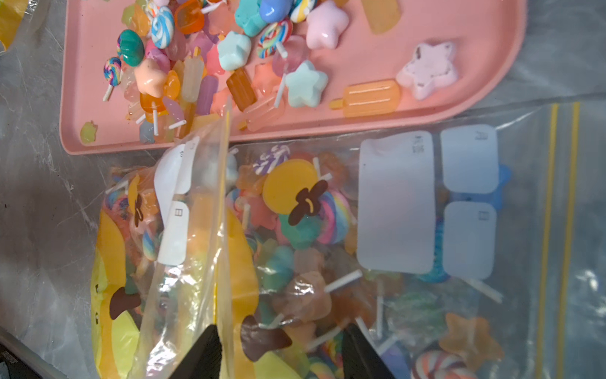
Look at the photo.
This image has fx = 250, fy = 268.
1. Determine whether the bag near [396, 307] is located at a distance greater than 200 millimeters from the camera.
no
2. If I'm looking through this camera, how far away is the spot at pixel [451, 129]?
113 millimeters
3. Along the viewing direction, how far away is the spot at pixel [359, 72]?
141 millimeters
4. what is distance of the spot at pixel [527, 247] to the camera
110 millimeters
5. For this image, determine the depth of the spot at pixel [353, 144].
129 millimeters
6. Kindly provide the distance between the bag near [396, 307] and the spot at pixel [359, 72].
114 millimeters
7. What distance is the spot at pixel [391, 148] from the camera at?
115 millimeters
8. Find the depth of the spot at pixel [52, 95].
295 millimeters
